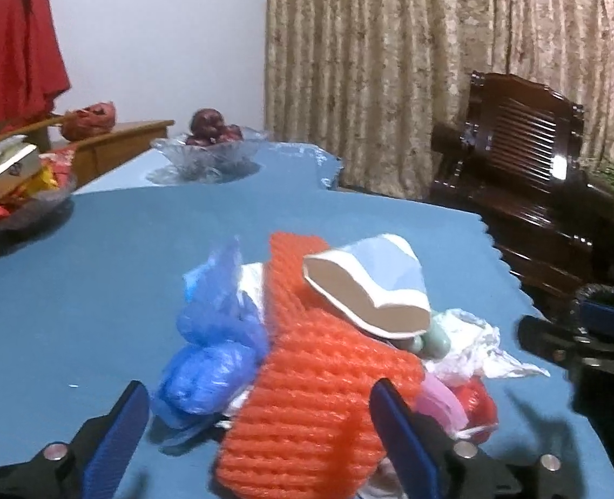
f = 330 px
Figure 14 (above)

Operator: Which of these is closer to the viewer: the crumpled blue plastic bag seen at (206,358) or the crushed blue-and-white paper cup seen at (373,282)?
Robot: crumpled blue plastic bag
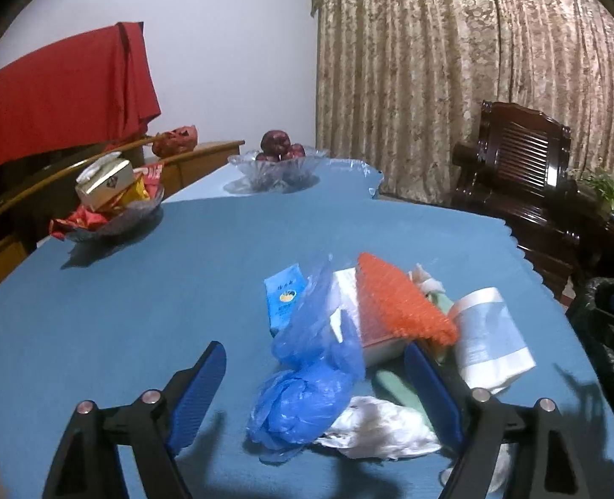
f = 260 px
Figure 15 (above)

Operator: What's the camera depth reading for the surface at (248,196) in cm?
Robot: 56.2
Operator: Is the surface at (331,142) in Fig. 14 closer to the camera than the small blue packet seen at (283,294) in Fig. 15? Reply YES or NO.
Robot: NO
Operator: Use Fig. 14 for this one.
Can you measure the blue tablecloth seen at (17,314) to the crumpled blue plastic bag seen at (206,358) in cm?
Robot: 27.7
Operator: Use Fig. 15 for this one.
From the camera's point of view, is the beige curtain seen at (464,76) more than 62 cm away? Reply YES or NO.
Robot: YES
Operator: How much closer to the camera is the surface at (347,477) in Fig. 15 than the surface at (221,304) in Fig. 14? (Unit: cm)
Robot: 7.0
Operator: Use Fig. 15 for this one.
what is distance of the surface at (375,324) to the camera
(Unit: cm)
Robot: 20.1
